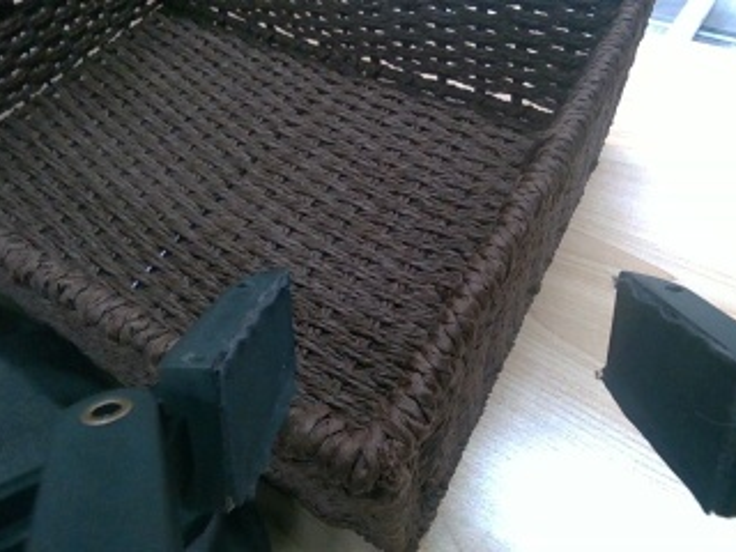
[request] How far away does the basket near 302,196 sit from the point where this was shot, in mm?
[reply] 294 mm
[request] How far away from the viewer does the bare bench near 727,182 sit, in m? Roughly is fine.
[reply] 0.26 m
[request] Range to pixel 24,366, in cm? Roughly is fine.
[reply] 22 cm
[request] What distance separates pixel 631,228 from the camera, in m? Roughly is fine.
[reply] 0.26 m
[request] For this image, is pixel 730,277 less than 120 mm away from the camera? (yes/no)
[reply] No
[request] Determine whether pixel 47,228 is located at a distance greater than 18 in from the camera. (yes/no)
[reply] No
